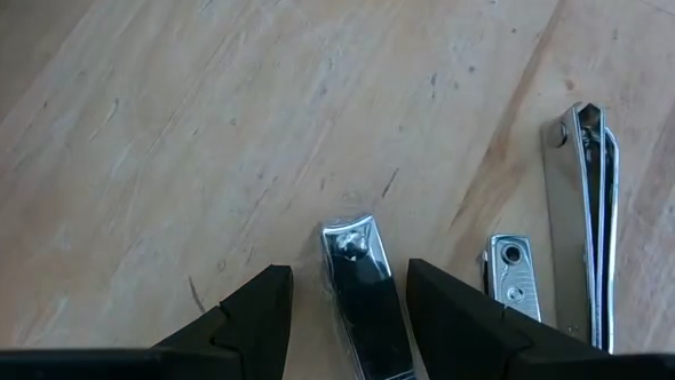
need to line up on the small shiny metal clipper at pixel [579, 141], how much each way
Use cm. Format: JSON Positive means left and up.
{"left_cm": -6.0, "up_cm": 3.9}
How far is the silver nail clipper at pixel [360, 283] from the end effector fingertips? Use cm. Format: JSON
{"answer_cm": 1.4}
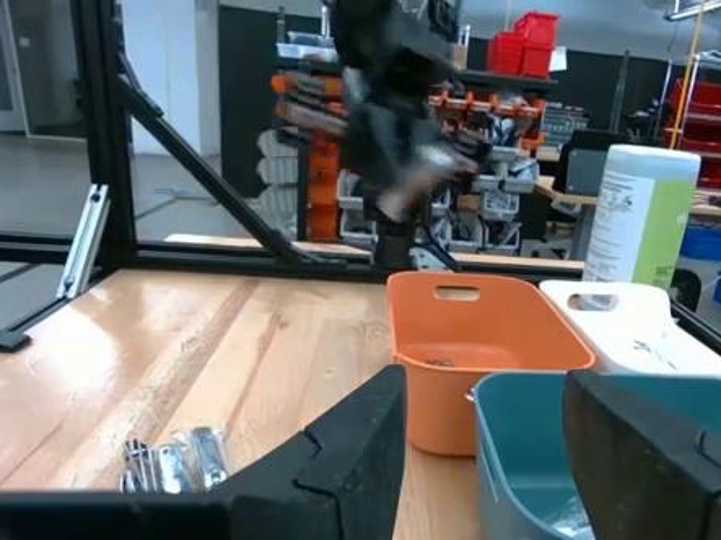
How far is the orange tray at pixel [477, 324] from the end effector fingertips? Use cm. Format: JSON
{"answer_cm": 43.9}
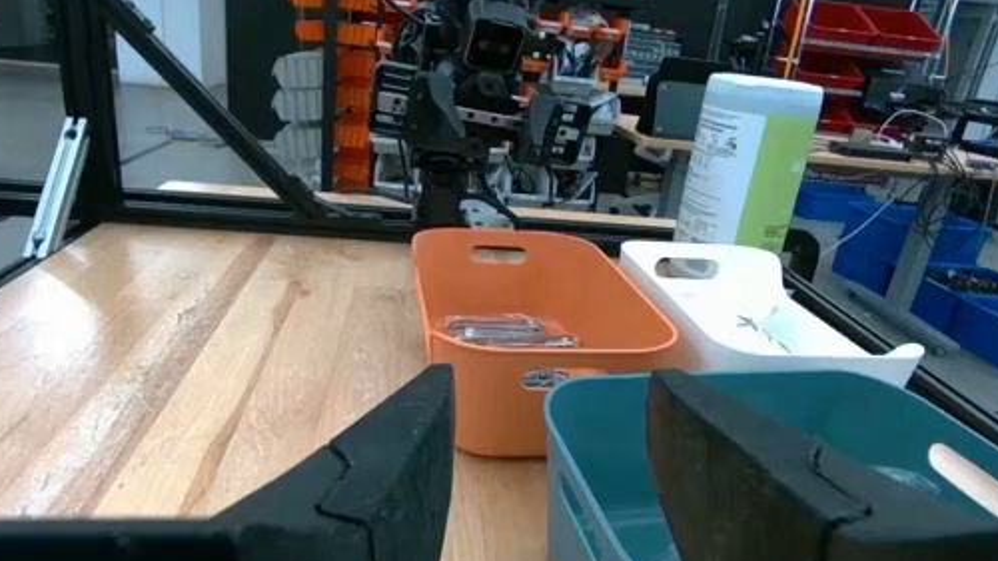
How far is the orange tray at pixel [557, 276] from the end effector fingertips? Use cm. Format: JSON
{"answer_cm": 43.5}
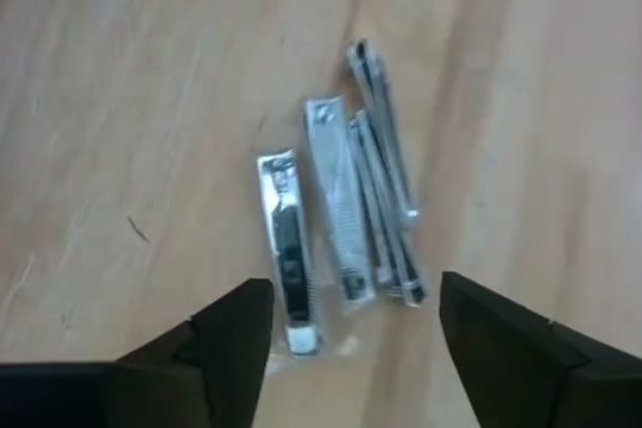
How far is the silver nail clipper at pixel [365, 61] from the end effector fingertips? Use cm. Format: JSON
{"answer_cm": 9.9}
